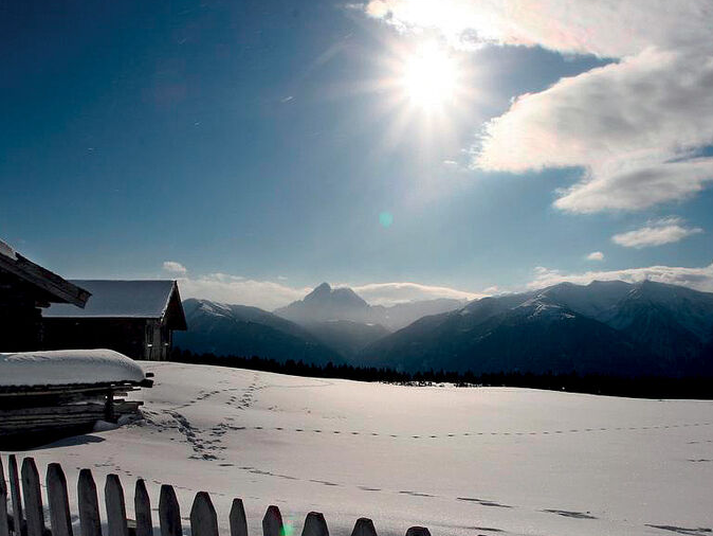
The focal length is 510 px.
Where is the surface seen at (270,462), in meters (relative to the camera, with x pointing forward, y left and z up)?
(9.48, 1.61, -3.64)

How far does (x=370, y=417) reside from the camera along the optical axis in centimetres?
1664

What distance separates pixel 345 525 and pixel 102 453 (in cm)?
661

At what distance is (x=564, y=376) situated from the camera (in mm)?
53493

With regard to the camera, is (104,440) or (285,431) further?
(285,431)

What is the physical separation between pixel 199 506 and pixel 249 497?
3.08 m

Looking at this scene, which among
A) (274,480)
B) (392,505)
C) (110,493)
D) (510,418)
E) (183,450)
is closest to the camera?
(110,493)

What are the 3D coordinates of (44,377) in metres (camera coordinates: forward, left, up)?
(10.52, 6.37, -2.26)

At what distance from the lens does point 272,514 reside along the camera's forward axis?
2594 millimetres

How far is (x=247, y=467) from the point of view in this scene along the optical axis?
8.91 metres

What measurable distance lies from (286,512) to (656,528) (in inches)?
156

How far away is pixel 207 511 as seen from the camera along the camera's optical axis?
9.19ft

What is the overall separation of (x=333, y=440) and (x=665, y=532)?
8.18 m

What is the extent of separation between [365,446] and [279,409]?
20.6ft

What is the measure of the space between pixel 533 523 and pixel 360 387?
74.0ft

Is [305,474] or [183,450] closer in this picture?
[305,474]

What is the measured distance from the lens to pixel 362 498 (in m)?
6.29

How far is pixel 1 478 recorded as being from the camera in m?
4.03

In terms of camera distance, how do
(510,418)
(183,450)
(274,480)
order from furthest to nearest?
(510,418) > (183,450) > (274,480)

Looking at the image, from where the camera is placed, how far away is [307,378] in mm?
30154

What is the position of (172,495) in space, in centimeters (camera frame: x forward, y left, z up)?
(301, 109, -135)

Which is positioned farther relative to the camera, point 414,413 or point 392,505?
point 414,413

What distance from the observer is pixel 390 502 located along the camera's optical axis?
6.05 meters
